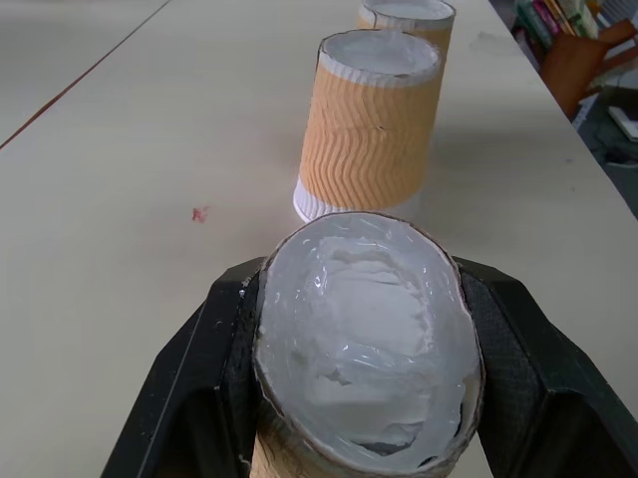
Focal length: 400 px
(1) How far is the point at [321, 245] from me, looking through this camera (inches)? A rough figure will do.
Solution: 3 in
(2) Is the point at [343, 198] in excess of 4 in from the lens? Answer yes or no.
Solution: yes
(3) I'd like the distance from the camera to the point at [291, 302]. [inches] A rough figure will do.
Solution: 3 in
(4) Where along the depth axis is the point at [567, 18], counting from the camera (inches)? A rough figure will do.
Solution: 44 in
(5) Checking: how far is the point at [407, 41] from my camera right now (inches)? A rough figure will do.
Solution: 7 in
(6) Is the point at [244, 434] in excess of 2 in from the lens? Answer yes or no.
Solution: yes
